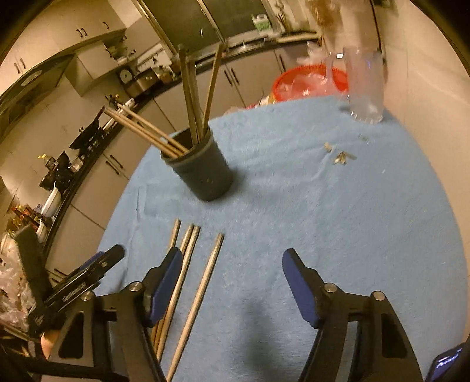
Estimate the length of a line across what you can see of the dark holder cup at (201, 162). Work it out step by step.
Real size ≈ 7.0 cm
Edges: (182, 180), (218, 147)
Apparent size = √((218 - 182)² + (180 - 147)²) = 49 px
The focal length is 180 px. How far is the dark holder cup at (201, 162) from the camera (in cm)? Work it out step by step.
Distance = focal length · real size / apparent size = 180 · 7.0 / 49 = 25.7 cm
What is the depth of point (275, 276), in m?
0.187
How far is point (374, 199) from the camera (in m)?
0.184
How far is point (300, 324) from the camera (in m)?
0.145
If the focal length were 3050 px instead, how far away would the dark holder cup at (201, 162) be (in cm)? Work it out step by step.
Distance = focal length · real size / apparent size = 3050 · 7.0 / 49 = 435.7 cm
